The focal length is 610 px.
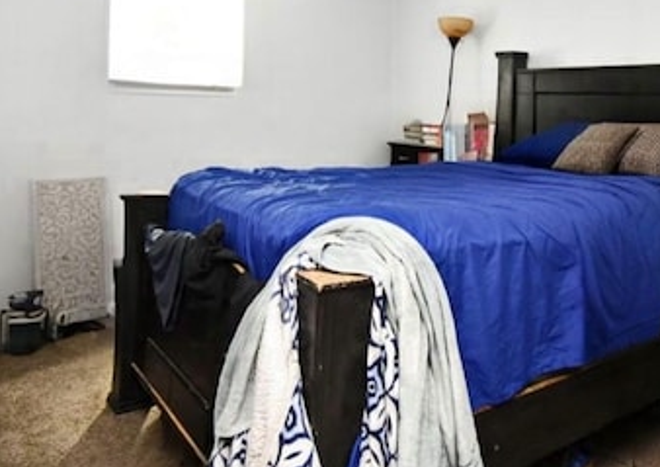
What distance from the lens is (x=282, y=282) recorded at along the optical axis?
1433 millimetres

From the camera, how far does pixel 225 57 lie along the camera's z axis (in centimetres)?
415

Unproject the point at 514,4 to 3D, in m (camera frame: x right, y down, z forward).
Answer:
(1.24, -1.53, 3.84)

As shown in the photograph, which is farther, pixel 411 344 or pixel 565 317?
pixel 565 317

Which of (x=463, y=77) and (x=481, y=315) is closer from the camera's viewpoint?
(x=481, y=315)

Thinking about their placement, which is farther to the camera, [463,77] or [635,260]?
[463,77]

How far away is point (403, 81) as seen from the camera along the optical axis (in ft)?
16.0

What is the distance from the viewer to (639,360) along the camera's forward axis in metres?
2.02

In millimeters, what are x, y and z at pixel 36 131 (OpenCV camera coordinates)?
(-1646, -590, 3586)

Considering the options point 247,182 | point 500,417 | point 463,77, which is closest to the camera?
point 500,417

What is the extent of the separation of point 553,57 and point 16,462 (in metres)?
3.36

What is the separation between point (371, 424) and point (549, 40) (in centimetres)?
306

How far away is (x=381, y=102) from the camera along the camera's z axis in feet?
16.2

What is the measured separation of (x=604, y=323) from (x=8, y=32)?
3.35m

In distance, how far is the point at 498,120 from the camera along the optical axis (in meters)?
3.87

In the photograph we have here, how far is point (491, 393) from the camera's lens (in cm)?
158

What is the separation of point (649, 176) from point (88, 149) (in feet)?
10.1

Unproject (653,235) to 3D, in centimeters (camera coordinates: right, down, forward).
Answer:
(110, 1, 199)

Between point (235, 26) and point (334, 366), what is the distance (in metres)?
3.34

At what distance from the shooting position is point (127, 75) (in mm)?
3802

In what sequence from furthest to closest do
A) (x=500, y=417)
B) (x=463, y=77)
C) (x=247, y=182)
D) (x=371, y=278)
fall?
(x=463, y=77), (x=247, y=182), (x=500, y=417), (x=371, y=278)

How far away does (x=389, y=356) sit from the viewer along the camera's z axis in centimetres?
139

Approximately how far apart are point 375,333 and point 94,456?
133 centimetres
